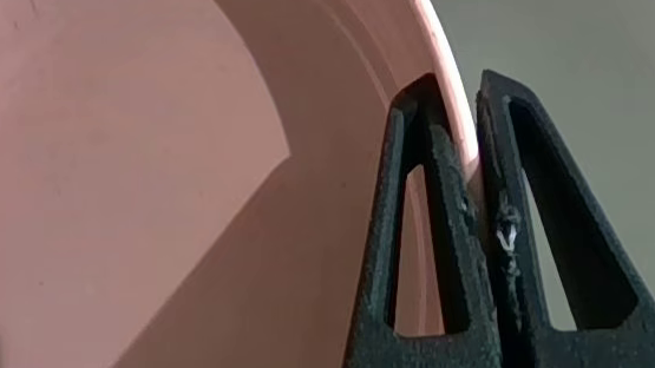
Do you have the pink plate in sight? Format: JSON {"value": true}
